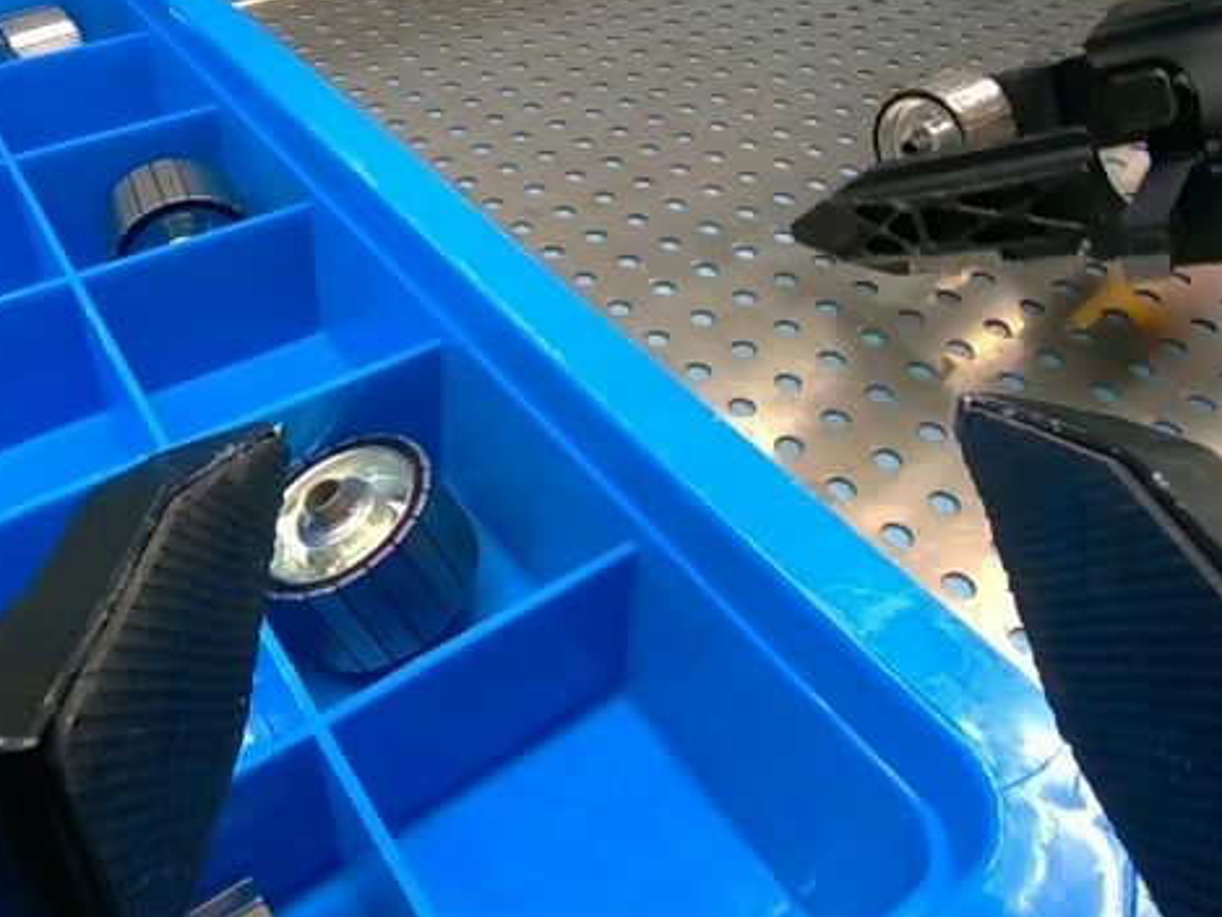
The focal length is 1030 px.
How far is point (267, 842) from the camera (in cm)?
13.3
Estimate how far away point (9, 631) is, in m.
0.068
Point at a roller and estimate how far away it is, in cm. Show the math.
Pixel: (363, 545)
Edge pixels: (360, 673), (391, 438)
Size in pixels = √((391 - 360)² + (673 - 438)²) = 237 px
True size ≈ 3.8 cm
Depth = focal length · true size / size in pixels = 1030 · 3.8 / 237 = 16.5 cm
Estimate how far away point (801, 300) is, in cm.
26.9
